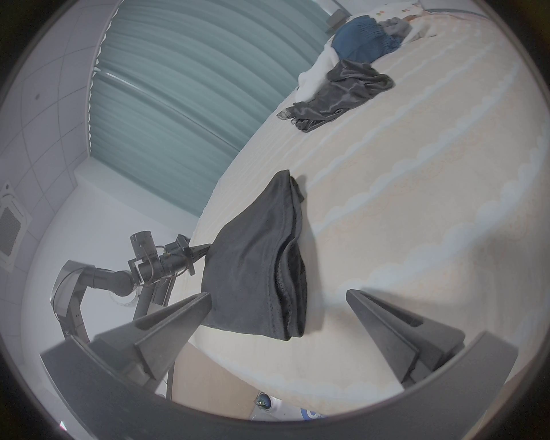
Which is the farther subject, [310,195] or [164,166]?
[164,166]

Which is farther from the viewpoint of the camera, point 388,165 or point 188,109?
point 188,109

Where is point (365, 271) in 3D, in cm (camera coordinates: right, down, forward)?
(6.8, 3.8, 9.8)

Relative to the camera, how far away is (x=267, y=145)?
53.6 centimetres

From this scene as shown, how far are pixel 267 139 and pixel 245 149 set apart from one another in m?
0.493

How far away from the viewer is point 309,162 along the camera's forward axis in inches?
9.40

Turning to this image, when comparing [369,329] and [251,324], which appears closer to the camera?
[369,329]

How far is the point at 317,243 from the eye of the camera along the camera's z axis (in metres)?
0.150

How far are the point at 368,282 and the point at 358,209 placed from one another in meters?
0.067

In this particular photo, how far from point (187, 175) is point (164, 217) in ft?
2.943

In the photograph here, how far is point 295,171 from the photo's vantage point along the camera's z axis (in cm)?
26.4

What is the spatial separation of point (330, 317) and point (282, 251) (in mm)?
76

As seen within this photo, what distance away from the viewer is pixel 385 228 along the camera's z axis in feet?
0.326

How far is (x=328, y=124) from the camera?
24.7cm

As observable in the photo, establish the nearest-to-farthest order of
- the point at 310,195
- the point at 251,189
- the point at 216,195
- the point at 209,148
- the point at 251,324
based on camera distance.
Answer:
the point at 251,324
the point at 310,195
the point at 251,189
the point at 216,195
the point at 209,148

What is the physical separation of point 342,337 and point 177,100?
2.042 m

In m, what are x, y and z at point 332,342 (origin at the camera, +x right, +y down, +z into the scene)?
(0.043, 0.091, 0.088)

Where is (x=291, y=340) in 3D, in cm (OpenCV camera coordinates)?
(1.5, 11.0, 11.3)

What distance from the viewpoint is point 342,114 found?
8.73 inches

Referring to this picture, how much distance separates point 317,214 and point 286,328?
0.121m

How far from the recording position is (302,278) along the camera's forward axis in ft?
0.446

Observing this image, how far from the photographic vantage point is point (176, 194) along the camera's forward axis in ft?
7.198

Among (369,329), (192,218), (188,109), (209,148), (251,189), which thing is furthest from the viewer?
(192,218)
